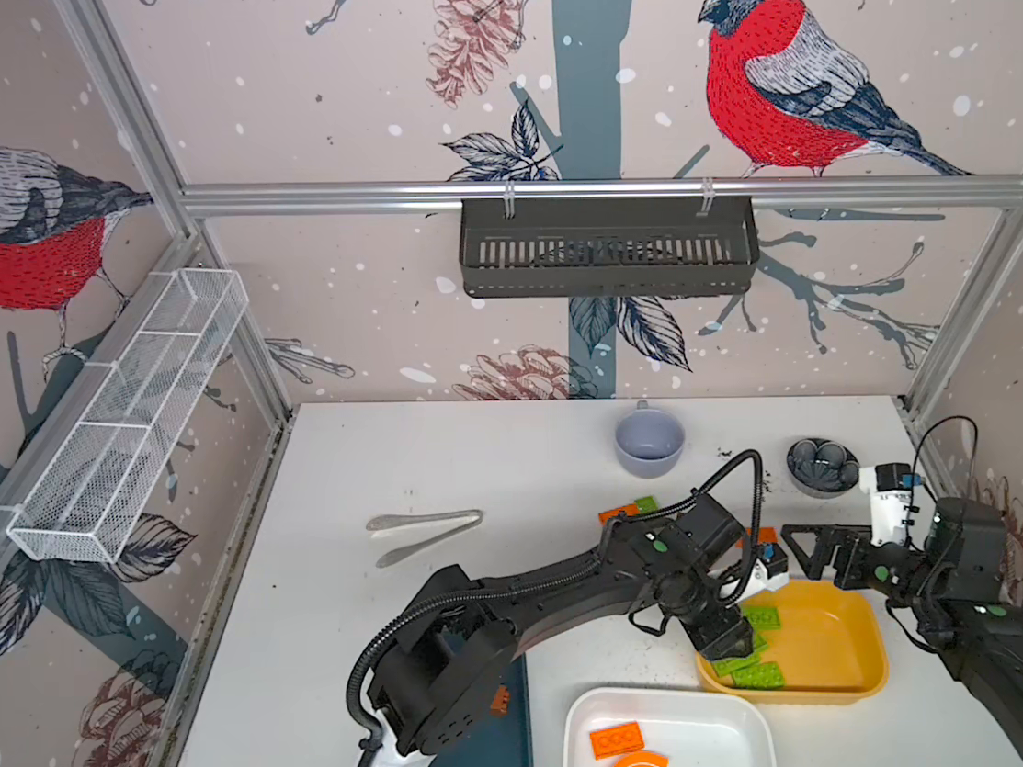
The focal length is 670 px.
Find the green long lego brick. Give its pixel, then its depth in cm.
(768, 673), 89.8 cm
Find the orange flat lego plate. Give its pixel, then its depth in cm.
(624, 737), 84.9 cm
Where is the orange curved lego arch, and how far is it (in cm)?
(648, 766), 82.5 cm
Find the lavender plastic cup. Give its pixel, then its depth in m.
(650, 441), 1.153 m
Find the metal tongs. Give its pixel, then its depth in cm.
(476, 515), 108.6 cm
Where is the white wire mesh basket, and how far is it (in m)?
(126, 442), 0.776 m
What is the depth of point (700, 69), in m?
0.876
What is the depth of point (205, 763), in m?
0.840
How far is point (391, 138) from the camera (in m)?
0.931
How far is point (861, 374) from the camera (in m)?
1.240
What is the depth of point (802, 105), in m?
0.908
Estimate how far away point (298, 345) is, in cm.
119.7
